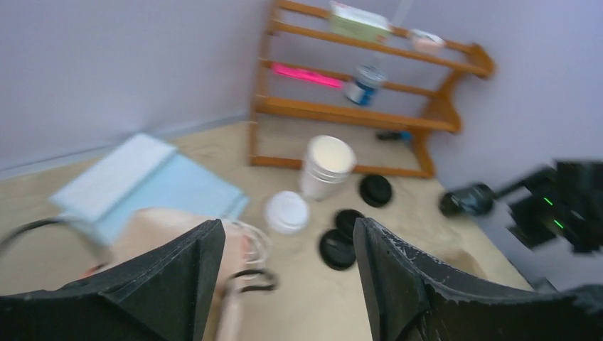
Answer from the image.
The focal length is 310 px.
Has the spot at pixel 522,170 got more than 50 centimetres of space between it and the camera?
Yes.
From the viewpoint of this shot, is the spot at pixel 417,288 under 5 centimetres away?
No.
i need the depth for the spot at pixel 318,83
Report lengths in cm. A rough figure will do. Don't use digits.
Sixty-nine centimetres.
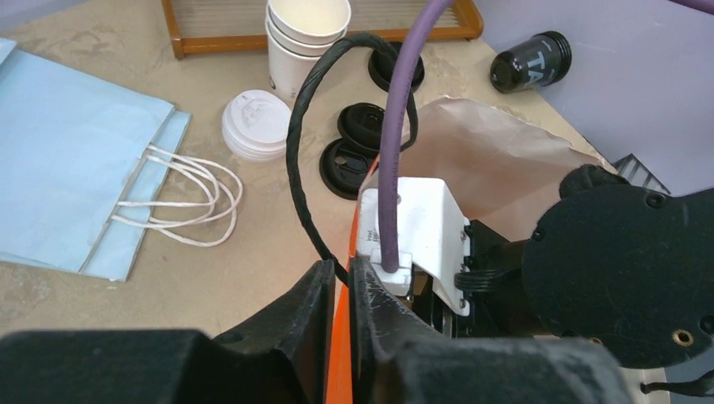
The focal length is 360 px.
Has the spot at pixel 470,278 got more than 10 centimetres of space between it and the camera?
Yes.
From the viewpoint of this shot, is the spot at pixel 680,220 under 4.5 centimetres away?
No.
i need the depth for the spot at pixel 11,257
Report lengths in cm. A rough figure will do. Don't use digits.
Thirty-four centimetres.
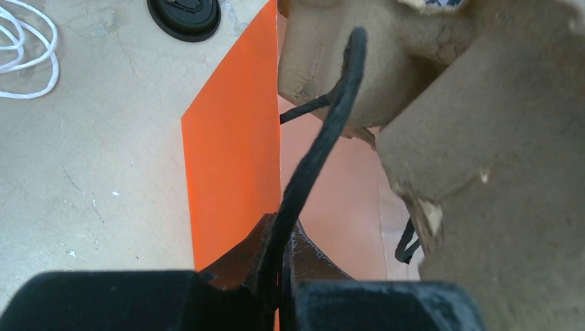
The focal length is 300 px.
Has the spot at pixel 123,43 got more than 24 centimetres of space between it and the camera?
Yes.
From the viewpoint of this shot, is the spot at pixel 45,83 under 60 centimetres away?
Yes.
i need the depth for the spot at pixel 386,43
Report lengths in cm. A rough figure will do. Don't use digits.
Ten centimetres.
